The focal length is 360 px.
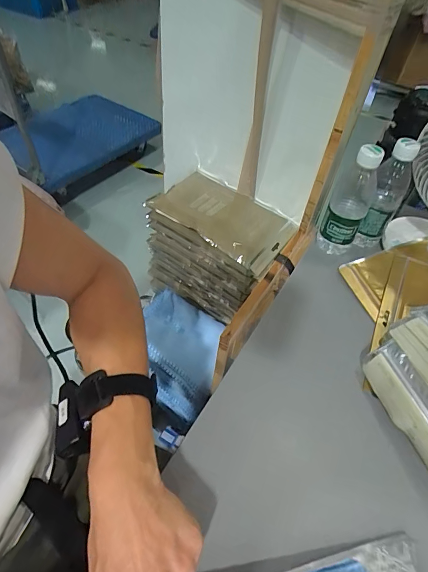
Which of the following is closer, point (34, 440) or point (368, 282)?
point (34, 440)

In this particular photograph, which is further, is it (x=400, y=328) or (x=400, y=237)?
(x=400, y=237)

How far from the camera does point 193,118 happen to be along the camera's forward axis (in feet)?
2.211

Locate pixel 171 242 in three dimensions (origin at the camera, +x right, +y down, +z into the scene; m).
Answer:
(-0.079, -0.081, 0.656)

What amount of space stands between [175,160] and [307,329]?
44.1 centimetres

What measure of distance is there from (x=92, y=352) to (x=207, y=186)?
44.8 cm

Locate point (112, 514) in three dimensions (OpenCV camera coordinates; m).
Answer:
(-0.081, 0.181, 0.284)

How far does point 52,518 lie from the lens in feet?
1.324

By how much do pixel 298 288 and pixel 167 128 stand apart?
16.32 inches

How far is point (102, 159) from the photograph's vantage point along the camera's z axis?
1.948 meters

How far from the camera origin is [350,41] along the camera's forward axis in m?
0.439

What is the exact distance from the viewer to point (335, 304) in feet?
1.783

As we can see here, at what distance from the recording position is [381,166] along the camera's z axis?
21.21 inches

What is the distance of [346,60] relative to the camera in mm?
457

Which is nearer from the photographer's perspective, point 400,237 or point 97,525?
point 97,525

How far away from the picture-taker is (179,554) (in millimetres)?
282

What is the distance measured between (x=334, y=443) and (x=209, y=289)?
0.351 meters

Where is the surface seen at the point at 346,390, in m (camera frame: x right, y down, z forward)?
(0.169, 0.133, 0.456)

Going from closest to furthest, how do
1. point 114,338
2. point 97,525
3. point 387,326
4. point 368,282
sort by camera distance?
point 97,525
point 114,338
point 387,326
point 368,282

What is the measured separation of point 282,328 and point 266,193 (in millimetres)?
327

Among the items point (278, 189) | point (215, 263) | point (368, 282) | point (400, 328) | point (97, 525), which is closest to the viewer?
point (97, 525)

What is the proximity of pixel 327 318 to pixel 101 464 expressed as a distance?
365 mm

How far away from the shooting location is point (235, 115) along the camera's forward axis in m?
0.626
